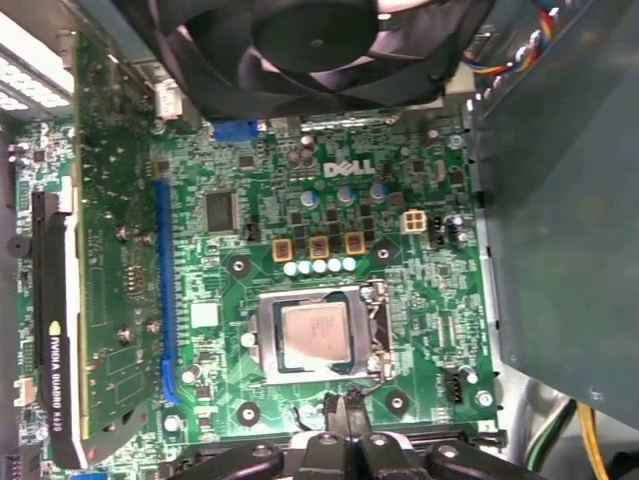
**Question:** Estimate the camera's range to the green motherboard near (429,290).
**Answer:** 8.0 in

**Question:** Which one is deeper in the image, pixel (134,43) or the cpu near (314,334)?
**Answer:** The cpu near (314,334)

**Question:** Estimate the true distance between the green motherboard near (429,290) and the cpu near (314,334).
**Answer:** 2.5 in

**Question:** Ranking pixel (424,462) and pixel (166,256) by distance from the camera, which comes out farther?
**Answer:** Pixel (166,256)

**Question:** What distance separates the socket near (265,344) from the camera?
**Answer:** 7.9 in

